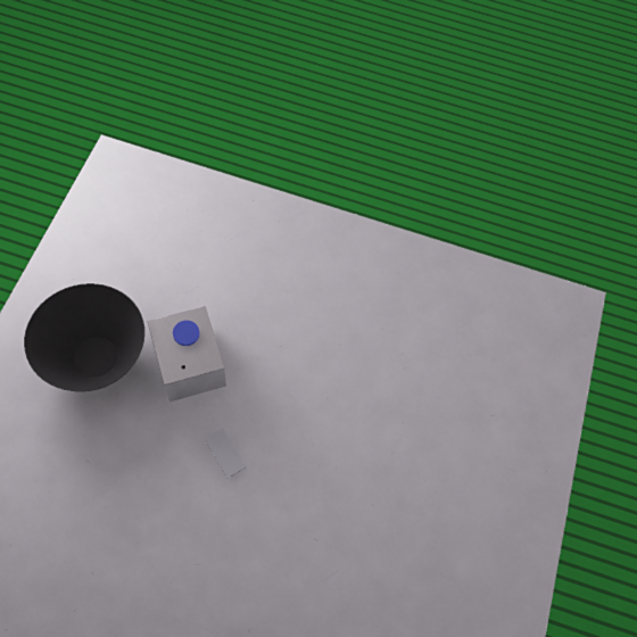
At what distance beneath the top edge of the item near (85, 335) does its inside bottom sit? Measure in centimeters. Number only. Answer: 8
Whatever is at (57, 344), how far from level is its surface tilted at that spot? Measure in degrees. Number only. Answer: 54
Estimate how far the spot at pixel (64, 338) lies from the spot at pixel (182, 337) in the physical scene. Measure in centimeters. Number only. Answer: 19
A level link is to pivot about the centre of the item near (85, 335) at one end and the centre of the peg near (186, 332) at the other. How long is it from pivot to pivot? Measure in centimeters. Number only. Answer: 14
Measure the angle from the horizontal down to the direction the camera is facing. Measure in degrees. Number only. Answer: 64
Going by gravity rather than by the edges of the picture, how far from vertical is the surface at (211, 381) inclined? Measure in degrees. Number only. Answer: 0
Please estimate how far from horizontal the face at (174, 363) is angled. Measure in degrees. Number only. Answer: 1
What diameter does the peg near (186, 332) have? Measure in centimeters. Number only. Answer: 4
